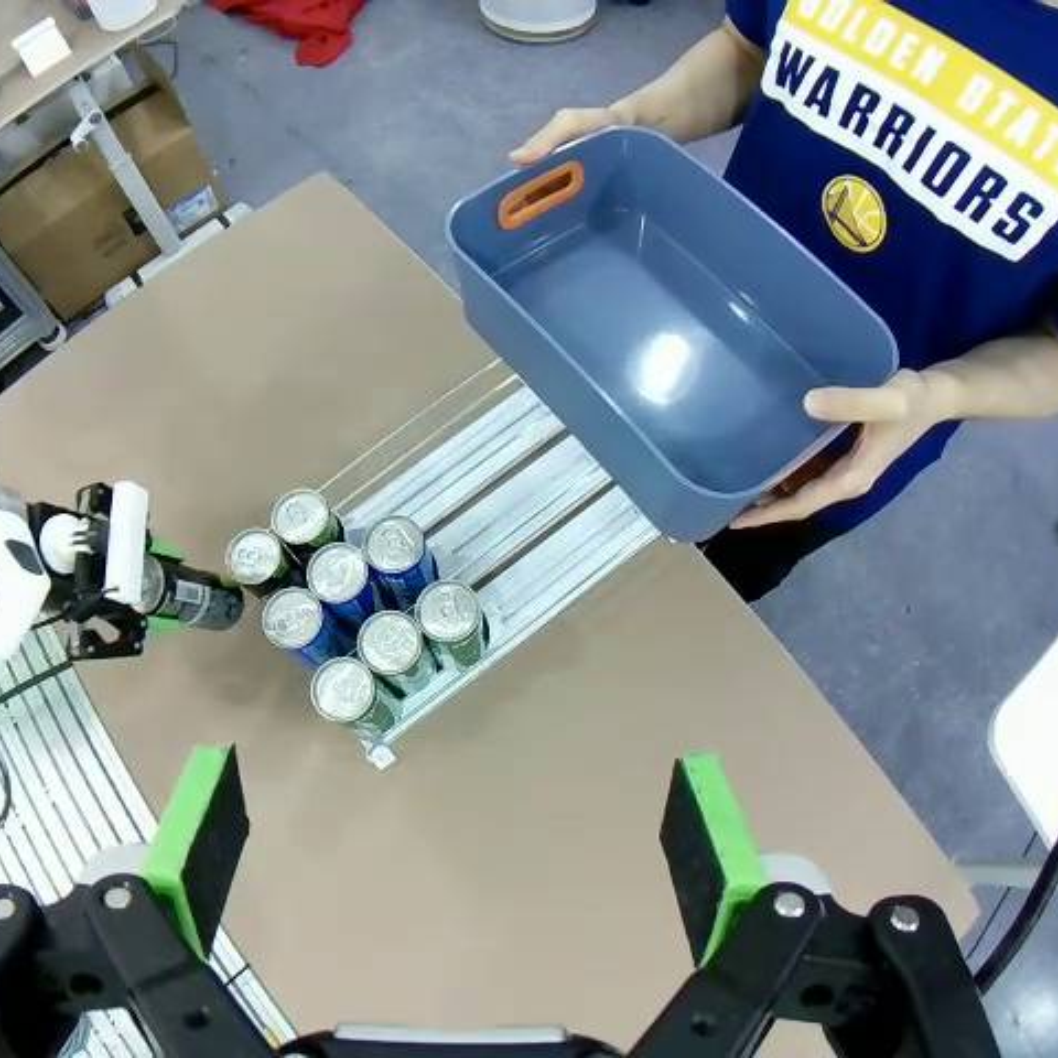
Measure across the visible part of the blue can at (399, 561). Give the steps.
Real span: about 4.9 cm
Edges: (377, 577), (426, 543)
Apparent span = sqrt((426 - 377)^2 + (577 - 543)^2) = 60 px
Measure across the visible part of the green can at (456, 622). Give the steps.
Real span: about 4.7 cm
Edges: (427, 636), (481, 611)
Apparent span = sqrt((481 - 427)^2 + (636 - 611)^2) = 60 px
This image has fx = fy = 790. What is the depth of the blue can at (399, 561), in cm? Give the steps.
Depth = focal length * real span / apparent span = 790 * 4.9 / 60 = 64.5 cm
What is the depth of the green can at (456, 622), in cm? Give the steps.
Depth = focal length * real span / apparent span = 790 * 4.7 / 60 = 61.9 cm
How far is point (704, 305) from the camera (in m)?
0.58
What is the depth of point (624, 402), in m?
0.57
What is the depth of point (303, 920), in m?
0.69
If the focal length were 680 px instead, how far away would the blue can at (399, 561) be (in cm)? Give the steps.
Depth = focal length * real span / apparent span = 680 * 4.9 / 60 = 55.5 cm
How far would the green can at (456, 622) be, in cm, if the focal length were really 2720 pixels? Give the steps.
Depth = focal length * real span / apparent span = 2720 * 4.7 / 60 = 213.1 cm
